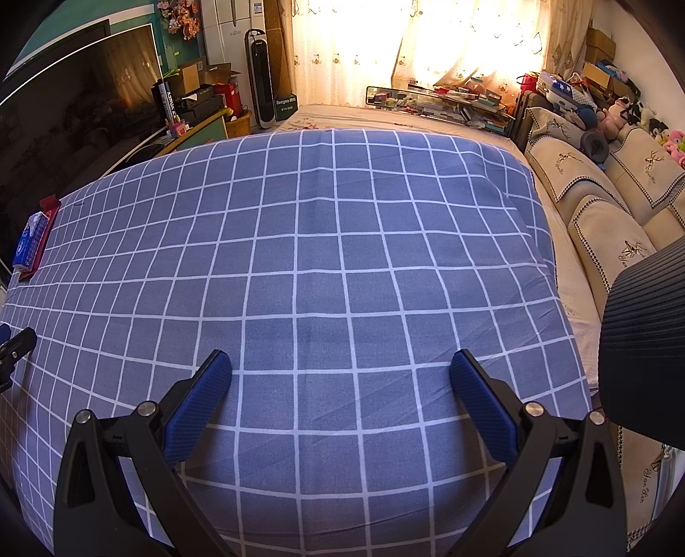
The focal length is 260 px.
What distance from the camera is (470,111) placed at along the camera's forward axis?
1628 millimetres

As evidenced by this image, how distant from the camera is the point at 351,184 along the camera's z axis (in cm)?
17.0

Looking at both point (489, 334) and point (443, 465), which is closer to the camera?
point (443, 465)

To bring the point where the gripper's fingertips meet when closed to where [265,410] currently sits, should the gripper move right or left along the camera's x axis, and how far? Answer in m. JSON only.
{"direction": "left", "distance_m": 0.032}

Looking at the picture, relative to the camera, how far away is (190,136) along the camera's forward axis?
1.279m

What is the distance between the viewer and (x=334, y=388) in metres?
0.102

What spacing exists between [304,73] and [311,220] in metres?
2.576

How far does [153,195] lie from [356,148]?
0.577 ft

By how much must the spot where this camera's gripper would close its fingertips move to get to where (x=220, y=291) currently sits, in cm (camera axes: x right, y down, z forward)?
(-6.5, -3.1, 0.2)

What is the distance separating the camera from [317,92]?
6.616 feet

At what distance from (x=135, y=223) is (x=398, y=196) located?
0.210 m

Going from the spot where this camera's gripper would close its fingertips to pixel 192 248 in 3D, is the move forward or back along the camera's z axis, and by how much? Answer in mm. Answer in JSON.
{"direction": "forward", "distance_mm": 21}

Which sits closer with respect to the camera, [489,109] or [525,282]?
[525,282]

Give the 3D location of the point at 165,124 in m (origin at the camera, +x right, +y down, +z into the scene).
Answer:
(-1.172, -1.044, 1.247)

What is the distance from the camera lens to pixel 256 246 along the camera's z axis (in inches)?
5.85

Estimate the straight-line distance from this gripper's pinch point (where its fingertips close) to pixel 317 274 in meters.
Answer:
0.042

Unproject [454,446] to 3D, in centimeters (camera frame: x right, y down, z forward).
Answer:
(4.7, 6.8, 8.5)

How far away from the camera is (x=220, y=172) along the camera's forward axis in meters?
0.180

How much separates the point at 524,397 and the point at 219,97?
2.149m

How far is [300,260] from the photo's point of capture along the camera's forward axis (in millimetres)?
141

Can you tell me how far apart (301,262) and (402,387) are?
8.2 centimetres

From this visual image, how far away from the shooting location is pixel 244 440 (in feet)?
0.288

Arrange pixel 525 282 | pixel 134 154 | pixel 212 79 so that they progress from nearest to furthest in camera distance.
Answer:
pixel 525 282, pixel 134 154, pixel 212 79

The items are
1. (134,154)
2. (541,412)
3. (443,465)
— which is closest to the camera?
(541,412)

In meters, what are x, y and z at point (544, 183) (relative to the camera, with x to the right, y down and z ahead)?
(1.219, -0.579, 1.138)

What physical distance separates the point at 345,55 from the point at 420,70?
685 millimetres

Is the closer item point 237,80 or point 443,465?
point 443,465
